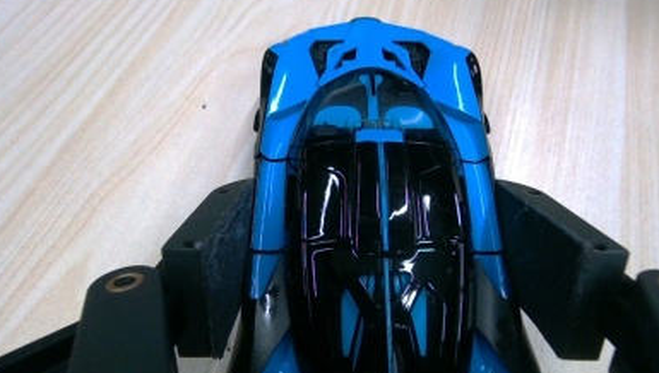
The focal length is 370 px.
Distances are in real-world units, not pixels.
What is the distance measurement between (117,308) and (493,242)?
0.07 m

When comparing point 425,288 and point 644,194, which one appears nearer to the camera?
point 425,288

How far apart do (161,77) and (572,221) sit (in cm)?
14.3

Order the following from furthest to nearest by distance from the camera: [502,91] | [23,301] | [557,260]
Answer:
[502,91]
[23,301]
[557,260]

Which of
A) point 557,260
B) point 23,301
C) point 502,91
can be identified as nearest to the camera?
point 557,260

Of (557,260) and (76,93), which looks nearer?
(557,260)

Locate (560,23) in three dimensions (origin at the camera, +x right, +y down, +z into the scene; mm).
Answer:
(96, -68, 150)

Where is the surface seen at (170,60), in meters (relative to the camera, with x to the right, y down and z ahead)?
(-0.063, -0.050, 0.148)

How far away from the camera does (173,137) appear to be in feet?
0.44

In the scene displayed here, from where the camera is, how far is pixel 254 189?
8.8cm

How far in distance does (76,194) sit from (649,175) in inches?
7.51

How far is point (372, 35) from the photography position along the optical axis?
0.11 m

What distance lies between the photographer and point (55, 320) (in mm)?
108

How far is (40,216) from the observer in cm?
12.2

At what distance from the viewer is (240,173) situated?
126 mm

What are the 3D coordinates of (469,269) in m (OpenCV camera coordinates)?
(0.029, 0.017, 0.075)

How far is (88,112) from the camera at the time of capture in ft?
0.46

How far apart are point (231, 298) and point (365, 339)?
0.093 feet

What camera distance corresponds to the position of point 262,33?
15.3cm

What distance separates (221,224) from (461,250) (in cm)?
4.8

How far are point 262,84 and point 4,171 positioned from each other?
101mm

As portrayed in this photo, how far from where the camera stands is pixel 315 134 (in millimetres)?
88

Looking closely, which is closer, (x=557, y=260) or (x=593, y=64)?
(x=557, y=260)
